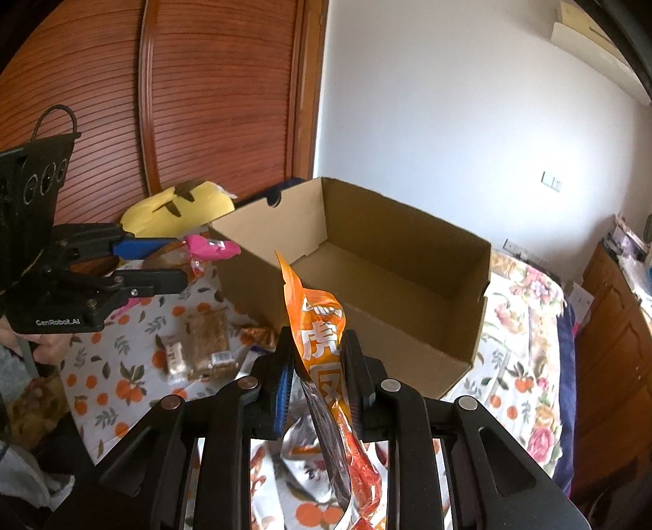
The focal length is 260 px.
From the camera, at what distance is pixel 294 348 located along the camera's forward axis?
0.10 m

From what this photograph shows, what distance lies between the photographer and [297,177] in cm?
128.4

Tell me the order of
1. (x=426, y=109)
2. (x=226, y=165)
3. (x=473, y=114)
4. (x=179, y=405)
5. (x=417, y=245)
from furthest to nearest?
(x=426, y=109), (x=473, y=114), (x=226, y=165), (x=417, y=245), (x=179, y=405)

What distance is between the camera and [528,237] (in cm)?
148.9

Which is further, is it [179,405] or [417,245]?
[417,245]

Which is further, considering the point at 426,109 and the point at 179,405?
the point at 426,109

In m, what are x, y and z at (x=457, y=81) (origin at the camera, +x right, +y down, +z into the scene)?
(0.928, -1.274, 1.268)

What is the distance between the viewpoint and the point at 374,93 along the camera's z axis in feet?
5.41

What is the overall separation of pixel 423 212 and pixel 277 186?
0.96 m

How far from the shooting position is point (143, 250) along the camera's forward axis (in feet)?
0.55

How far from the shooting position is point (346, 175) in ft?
7.14

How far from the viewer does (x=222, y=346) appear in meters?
0.27

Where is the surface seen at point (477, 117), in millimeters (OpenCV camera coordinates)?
(1055, -1021, 1332)

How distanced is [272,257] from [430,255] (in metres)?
0.25

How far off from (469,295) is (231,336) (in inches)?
12.52

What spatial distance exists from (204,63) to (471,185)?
1.79 meters

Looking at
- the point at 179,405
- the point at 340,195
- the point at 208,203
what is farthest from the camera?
the point at 208,203

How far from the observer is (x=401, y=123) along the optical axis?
5.483 ft

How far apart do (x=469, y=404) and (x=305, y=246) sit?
0.40m

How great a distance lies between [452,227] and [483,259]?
0.213 ft

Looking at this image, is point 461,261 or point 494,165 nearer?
point 461,261

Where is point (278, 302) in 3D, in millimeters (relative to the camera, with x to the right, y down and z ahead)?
(-48, 38, 257)

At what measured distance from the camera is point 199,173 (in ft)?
2.70
